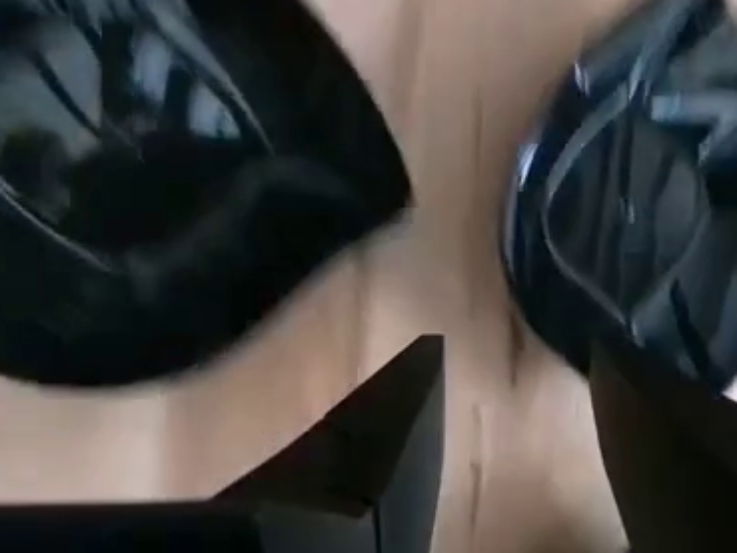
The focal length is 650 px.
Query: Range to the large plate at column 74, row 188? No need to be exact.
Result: 124 mm
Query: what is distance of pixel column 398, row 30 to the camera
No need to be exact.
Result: 151 mm
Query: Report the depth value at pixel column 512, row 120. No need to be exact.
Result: 160 mm
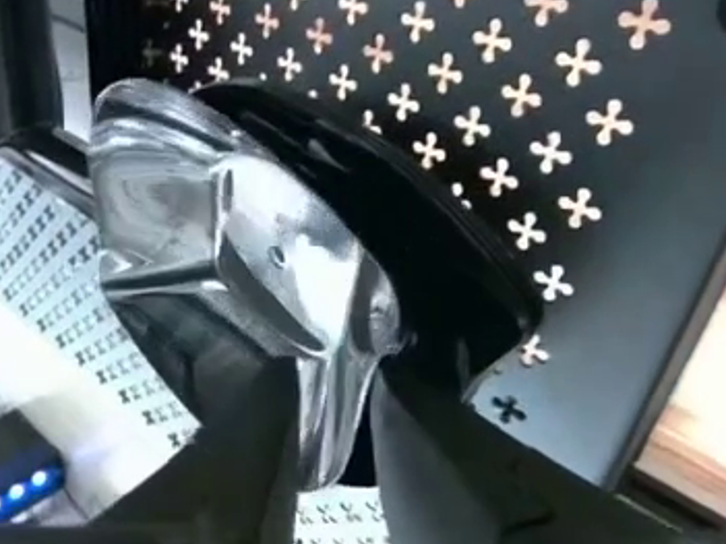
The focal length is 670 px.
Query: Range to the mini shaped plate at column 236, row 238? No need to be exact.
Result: 119 mm
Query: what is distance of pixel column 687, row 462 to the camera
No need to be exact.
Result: 278 mm
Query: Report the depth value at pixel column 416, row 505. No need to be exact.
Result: 81 mm
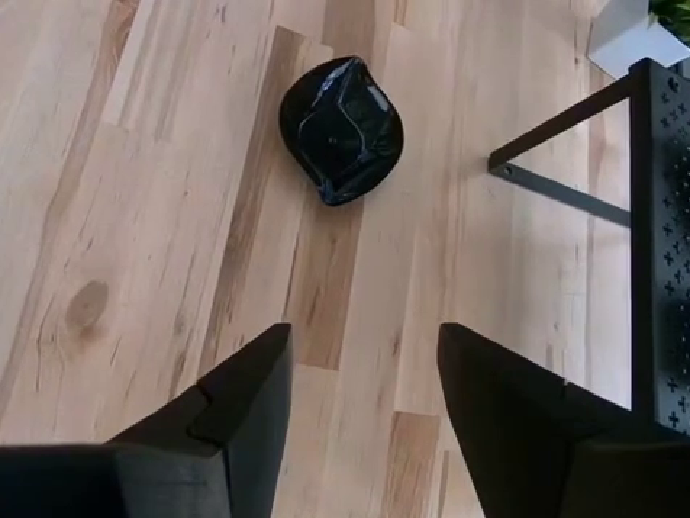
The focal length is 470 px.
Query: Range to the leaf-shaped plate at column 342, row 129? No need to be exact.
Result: 309 mm
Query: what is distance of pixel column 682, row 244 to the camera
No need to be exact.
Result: 256 mm
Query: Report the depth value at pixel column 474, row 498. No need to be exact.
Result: 331 mm
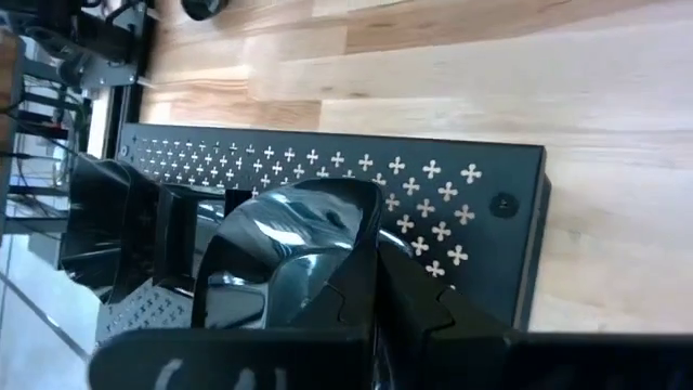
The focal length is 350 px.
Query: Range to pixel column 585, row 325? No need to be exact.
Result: 223 mm
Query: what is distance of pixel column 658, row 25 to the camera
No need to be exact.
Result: 210 mm
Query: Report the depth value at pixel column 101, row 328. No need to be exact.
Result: 297 mm
